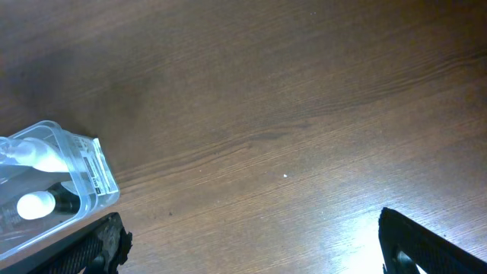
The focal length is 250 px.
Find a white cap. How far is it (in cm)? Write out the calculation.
Pixel: (36, 204)
Edge pixels: (33, 193), (39, 218)
Apparent span = sqrt((39 - 33)^2 + (218 - 193)^2) = 26 px
Actual span: about 3.1 cm
Distance = focal length * actual span / apparent span = 250 * 3.1 / 26 = 29.8 cm
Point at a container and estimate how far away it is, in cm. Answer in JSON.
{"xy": [24, 180], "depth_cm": 40.4}
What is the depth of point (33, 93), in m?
0.42
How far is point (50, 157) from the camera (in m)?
0.30
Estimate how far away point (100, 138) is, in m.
0.41
